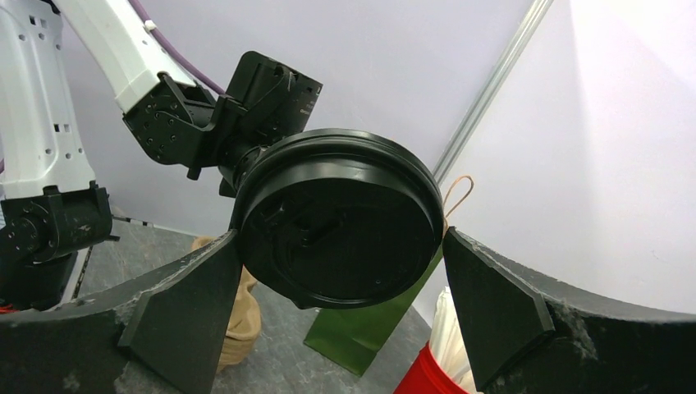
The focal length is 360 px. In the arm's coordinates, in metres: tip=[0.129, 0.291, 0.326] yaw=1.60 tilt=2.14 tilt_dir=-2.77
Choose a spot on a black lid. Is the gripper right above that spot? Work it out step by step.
Black lid: at (336, 217)
Spot straight below the gripper: (316, 284)
Offset right in the picture ≈ -0.007 m (as if seen from straight overhead; perspective puts the point's pixel right of the landing spot)
Offset up in the picture ≈ -0.016 m (as if seen from straight overhead; perspective puts the point's pixel above the landing spot)
Picture right, in the arm's axes = (cos(yaw), sin(yaw)) = (cos(1.60), sin(1.60)) = (-0.029, 1.000)
Picture up, in the arm's axes = (-sin(yaw), cos(yaw)) = (-1.000, -0.029)
Move = offset right × picture right + offset up × picture up = -0.007 × (-0.029, 1.000) + (-0.016) × (-1.000, -0.029) = (0.016, -0.007) m
New position = tip + move = (0.129, 0.291) + (0.016, -0.007) = (0.145, 0.284) m
Length of the move = √(0.016² + (-0.007)²) = 0.017 m
Lined up (within 0.02 m)? 0.017 < 0.02, so yes
